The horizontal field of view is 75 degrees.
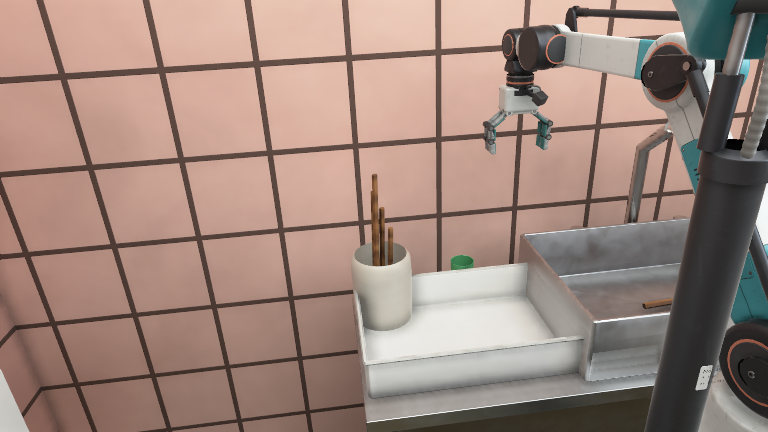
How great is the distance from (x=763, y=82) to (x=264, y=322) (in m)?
1.473

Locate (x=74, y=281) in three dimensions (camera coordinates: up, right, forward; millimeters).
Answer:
(-194, -916, 1488)

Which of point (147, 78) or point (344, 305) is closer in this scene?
point (147, 78)

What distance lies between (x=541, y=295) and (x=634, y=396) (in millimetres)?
308

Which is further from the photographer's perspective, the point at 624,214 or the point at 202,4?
the point at 624,214

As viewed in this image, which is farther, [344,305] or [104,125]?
[344,305]

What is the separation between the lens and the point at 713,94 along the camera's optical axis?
43.8 cm

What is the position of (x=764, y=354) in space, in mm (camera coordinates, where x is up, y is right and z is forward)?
(-170, 466, 616)

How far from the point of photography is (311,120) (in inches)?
54.37

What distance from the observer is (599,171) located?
1550mm

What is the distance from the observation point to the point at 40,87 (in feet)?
4.153

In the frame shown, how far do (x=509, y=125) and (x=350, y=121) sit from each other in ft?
1.510

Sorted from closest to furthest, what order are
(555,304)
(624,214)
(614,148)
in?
(555,304), (614,148), (624,214)

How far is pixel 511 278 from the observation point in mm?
1374

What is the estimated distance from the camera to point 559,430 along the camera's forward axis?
1.759 m

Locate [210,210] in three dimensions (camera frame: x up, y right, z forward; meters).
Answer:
(0.016, -0.500, 1.450)

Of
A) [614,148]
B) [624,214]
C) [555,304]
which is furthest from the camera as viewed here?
[624,214]

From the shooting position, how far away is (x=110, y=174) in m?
1.374

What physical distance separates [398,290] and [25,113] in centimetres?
105.3

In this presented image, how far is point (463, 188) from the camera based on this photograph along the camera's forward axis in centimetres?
151.8

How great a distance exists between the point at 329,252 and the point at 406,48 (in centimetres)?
63.9

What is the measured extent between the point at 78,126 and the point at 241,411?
3.488 ft

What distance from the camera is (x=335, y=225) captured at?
151.4cm
